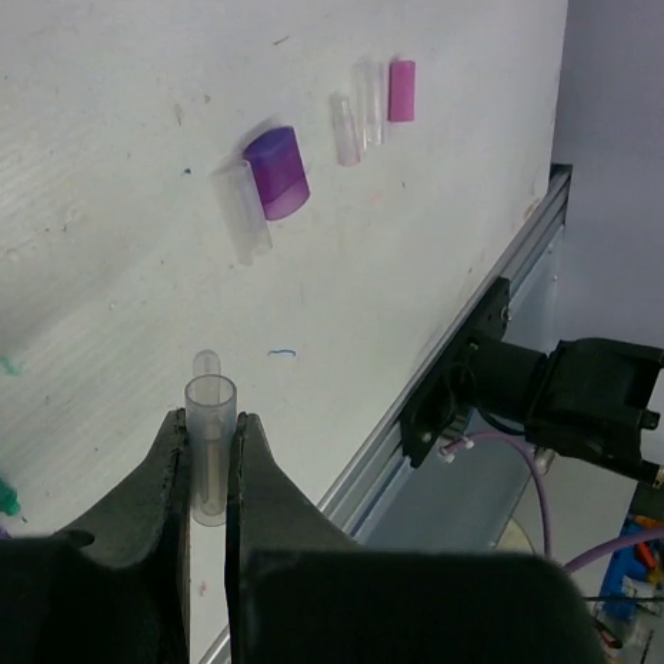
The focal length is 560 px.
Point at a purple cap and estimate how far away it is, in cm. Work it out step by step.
Location: (274, 160)
Endpoints: (264, 133), (294, 211)
Span in the image = sqrt((294 - 264)**2 + (211 - 133)**2) = 84 px
Physical span ~ 3.4 cm
Distance from the camera = focal length * physical span / span in the image = 560 * 3.4 / 84 = 22.7 cm
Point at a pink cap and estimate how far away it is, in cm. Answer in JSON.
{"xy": [401, 70], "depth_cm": 29.2}
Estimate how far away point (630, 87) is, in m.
0.535
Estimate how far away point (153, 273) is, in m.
0.207
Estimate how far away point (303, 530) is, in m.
0.075
